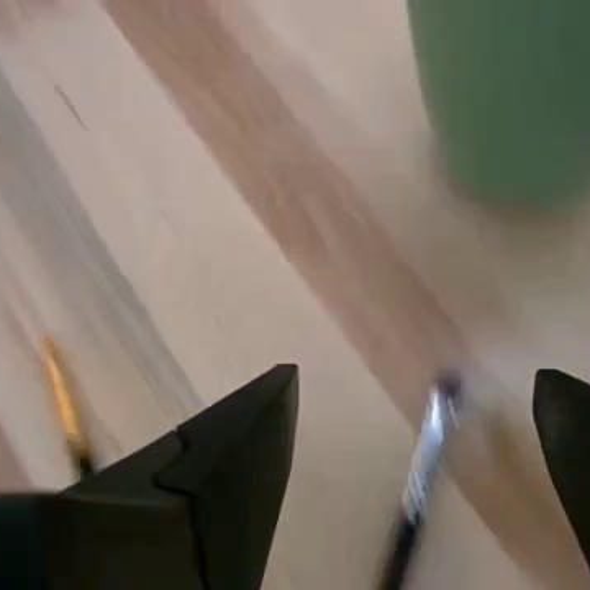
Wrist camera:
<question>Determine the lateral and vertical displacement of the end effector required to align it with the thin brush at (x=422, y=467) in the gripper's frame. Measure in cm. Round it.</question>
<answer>Slide 0 centimetres to the right and 4 centimetres down.</answer>
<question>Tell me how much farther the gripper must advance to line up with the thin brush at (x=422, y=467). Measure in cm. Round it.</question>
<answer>The thin brush at (x=422, y=467) is 2 centimetres ahead.</answer>
